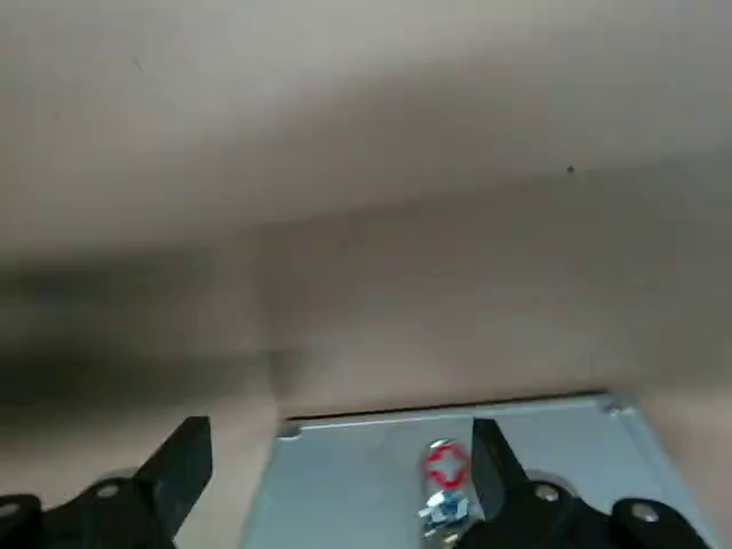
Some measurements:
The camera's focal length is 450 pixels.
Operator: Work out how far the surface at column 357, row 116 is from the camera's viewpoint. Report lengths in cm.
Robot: 22.7 cm, roughly.
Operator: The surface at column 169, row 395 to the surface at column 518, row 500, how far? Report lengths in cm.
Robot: Straight line: 30.4 cm.
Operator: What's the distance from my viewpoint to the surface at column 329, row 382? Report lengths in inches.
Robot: I'd say 12.4 in.
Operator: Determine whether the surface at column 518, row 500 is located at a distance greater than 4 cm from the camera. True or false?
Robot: True.
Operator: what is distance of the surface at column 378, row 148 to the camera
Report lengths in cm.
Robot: The surface at column 378, row 148 sits about 23.4 cm away.
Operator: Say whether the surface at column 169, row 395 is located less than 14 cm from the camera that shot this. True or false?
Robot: False.
